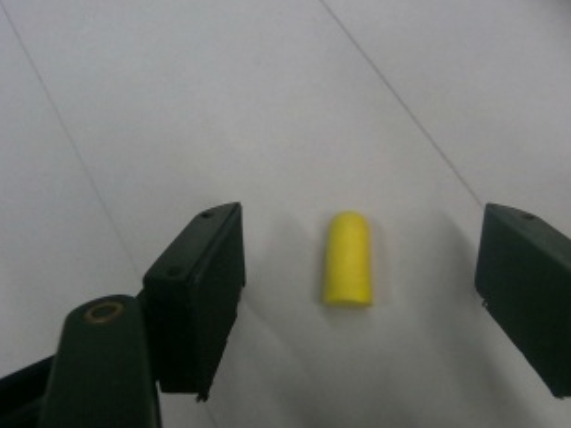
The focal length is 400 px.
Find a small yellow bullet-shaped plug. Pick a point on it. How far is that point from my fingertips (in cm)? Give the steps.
Where the fingertips would meet: pixel (357, 236), depth ≈ 11.2 cm
Small yellow bullet-shaped plug: pixel (351, 260), depth ≈ 10.1 cm
Ahead = object depth - fingertip depth = 10.1 - 11.2 = -1.1 cm
Right of the fingertips ≈ -0.2 cm
Down from the fingertips ≈ 0.5 cm
Straight-line distance = sqrt(ahead^2 + right^2 + down^2) = sqrt((-1.1)^2 + (-0.2)^2 + 0.5^2) = 1.2 cm
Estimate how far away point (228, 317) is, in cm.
8.3
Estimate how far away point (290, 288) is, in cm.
11.1
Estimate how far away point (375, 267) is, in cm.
11.2
